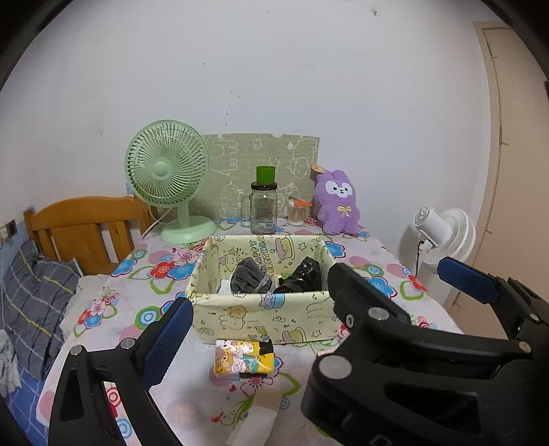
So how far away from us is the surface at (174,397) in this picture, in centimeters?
17.9 cm

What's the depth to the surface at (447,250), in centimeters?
60.0 cm

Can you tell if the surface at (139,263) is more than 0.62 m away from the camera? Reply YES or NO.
NO

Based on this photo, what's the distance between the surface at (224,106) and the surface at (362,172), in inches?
20.7 in

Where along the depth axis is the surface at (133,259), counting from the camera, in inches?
17.4 in

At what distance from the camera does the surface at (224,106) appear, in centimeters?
54.9 cm

